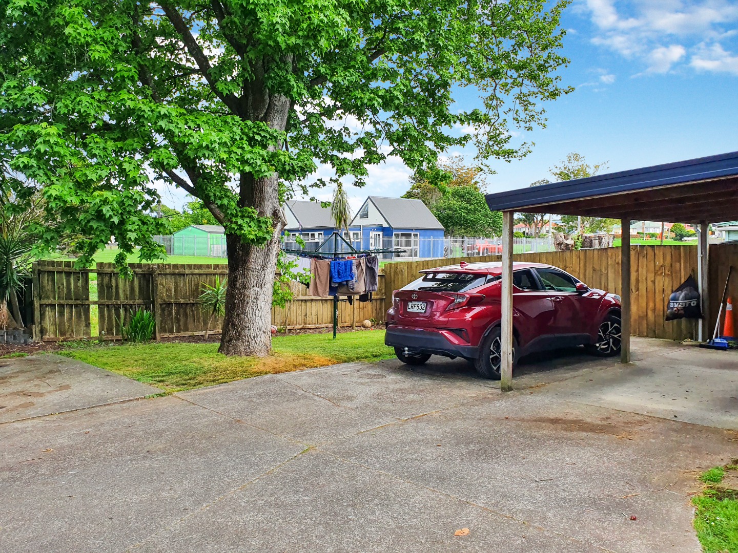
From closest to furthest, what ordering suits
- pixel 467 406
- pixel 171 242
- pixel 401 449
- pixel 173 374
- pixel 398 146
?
pixel 401 449 < pixel 467 406 < pixel 173 374 < pixel 398 146 < pixel 171 242

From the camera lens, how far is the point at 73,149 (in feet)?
22.0

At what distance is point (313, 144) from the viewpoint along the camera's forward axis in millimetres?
9422

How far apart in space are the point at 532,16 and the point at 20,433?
14480 millimetres

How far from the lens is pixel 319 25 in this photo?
7.24 m

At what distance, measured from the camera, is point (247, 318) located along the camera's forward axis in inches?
348

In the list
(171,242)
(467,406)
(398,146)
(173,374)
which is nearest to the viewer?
(467,406)

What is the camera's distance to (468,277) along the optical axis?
7.88 metres

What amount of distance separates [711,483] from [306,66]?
24.5 feet

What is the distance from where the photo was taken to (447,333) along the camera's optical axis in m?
7.33

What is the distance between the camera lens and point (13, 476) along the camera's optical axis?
14.0 ft

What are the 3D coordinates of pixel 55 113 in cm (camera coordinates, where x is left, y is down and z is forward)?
(405, -210, 700)

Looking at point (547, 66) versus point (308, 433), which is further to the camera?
point (547, 66)

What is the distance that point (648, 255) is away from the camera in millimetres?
11398

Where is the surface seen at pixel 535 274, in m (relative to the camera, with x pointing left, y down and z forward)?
(-2.56, -0.03, 8.35)

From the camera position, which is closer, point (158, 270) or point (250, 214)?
point (250, 214)

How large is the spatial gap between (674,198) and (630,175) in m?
1.76

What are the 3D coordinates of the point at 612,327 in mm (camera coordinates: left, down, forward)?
(-4170, 873, 9273)

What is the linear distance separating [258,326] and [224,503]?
17.4 ft

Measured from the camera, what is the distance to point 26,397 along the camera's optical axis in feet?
22.0

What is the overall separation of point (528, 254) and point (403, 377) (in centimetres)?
627

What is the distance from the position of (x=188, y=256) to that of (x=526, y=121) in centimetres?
4069
